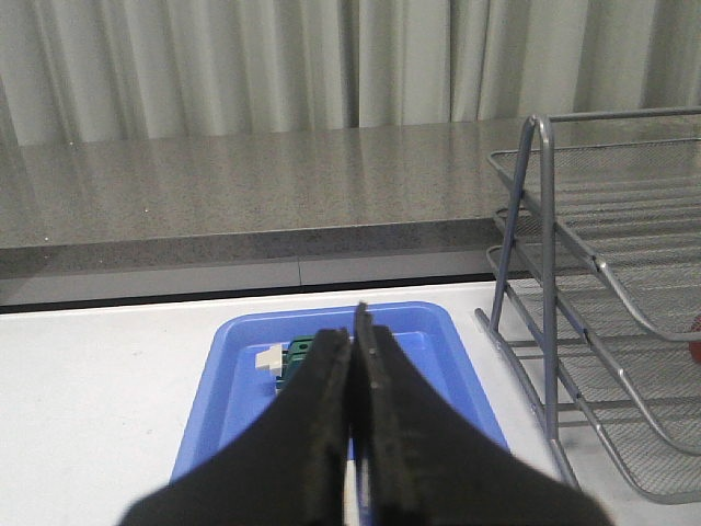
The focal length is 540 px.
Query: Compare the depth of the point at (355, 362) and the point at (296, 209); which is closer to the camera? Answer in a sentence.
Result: Between the point at (355, 362) and the point at (296, 209), the one more in the foreground is the point at (355, 362).
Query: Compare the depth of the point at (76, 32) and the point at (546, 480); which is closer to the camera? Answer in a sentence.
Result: Between the point at (76, 32) and the point at (546, 480), the one more in the foreground is the point at (546, 480).
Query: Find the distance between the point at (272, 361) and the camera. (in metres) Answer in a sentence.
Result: The range from the camera to the point at (272, 361) is 0.526 metres.
